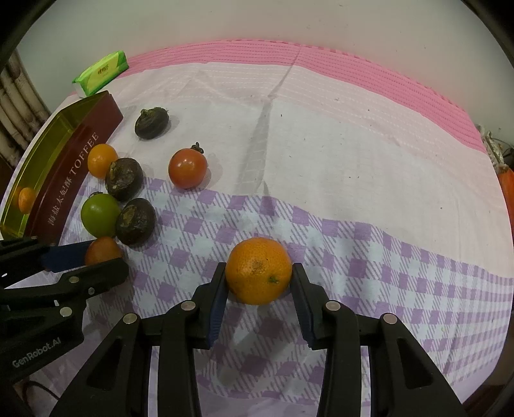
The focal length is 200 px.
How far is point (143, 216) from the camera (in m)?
0.122
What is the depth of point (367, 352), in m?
0.100
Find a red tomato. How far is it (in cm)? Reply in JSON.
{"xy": [188, 164], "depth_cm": 13.5}
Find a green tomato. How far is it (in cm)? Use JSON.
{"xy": [100, 210], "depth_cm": 11.5}
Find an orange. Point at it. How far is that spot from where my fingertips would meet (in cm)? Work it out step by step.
Where the fingertips would meet: pixel (259, 271), depth: about 12.9 cm
Orange: pixel (257, 269), depth: about 9.7 cm
Ahead = object depth - fingertip depth = 9.7 - 12.9 = -3.2 cm
Right of the fingertips: about -0.1 cm
Down from the fingertips: about -1.0 cm
Distance = sqrt(ahead^2 + right^2 + down^2) = sqrt((-3.2)^2 + (-0.1)^2 + (-1.0)^2) = 3.4 cm
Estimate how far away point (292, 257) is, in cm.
12.9
